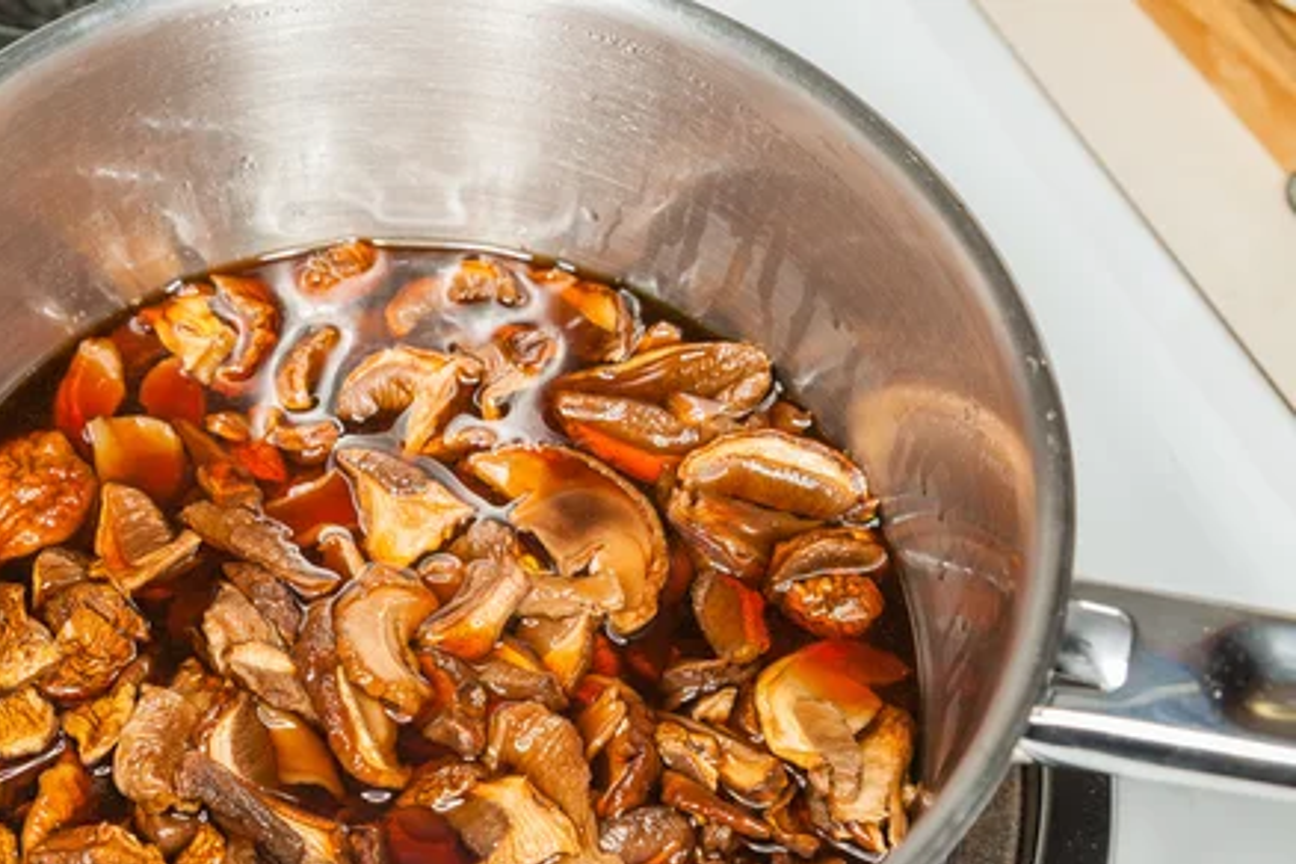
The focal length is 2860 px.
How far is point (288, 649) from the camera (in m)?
0.413
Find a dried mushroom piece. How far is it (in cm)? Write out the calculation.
Pixel: (584, 522)
Endpoints: (501, 448), (661, 587)
Apparent size = √((661 − 501)² + (587 − 448)²) = 212 px
Real size ≈ 3.2 cm
Depth = focal length × real size ÷ apparent size = 2860 × 3.2 ÷ 212 = 43.2 cm
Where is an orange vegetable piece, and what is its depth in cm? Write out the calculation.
Pixel: (90, 389)
Endpoints: (69, 436), (110, 338)
Apparent size = √((110 − 69)² + (436 − 338)²) = 106 px
Real size ≈ 1.7 cm
Depth = focal length × real size ÷ apparent size = 2860 × 1.7 ÷ 106 = 45.9 cm
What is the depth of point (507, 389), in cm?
44.7
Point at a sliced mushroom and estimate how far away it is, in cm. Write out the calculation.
Pixel: (684, 377)
Endpoints: (557, 380), (770, 374)
Apparent size = √((770 − 557)² + (380 − 374)²) = 213 px
Real size ≈ 3.3 cm
Depth = focal length × real size ÷ apparent size = 2860 × 3.3 ÷ 213 = 44.3 cm
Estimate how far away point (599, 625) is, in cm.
42.1
